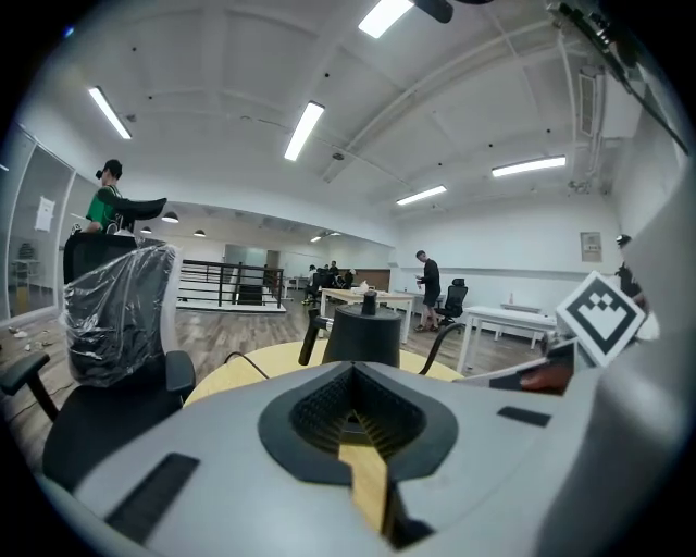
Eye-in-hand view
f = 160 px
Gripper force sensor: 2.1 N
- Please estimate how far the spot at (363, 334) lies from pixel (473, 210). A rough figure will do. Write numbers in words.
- four hundred eighty-seven centimetres
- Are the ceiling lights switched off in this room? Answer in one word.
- No
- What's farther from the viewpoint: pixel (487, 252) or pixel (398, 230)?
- pixel (398, 230)
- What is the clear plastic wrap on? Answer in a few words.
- The back of an office chair
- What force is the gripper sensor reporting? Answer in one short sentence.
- The gripper force sensor reads 2.1 N.
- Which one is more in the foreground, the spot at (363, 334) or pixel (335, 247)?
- the spot at (363, 334)
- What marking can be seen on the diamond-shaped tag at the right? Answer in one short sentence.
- It has a blocky white heart-like shape on a dark background with a white border.
